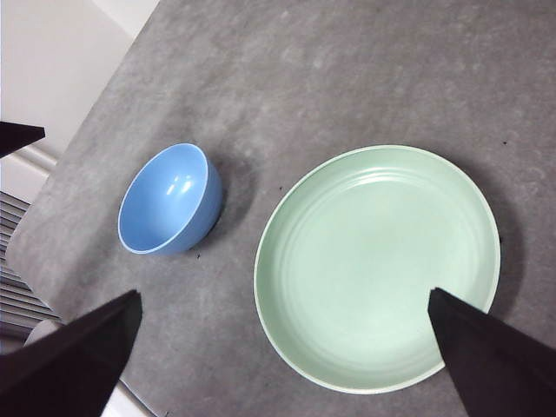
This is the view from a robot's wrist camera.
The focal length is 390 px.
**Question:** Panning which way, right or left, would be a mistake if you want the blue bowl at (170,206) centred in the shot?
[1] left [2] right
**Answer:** [2] right

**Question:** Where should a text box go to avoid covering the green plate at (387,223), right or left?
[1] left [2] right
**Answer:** [1] left

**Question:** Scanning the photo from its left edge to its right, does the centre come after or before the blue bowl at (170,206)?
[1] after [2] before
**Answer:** [1] after

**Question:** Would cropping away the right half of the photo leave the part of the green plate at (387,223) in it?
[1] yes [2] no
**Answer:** [2] no

